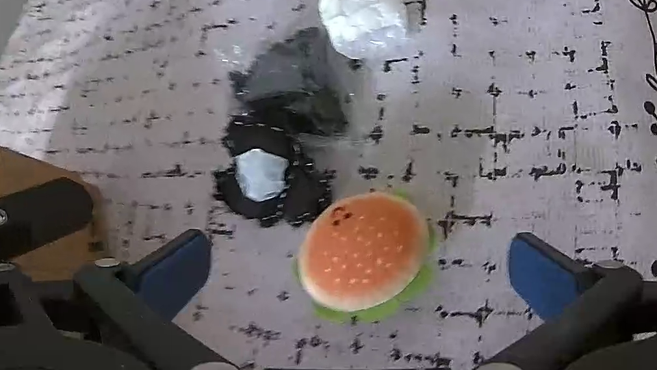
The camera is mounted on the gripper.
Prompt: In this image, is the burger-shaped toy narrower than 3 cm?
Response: nope

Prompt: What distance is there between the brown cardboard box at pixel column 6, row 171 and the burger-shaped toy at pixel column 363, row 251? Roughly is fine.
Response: ~23 cm

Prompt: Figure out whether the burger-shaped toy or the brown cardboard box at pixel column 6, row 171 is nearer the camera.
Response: the burger-shaped toy

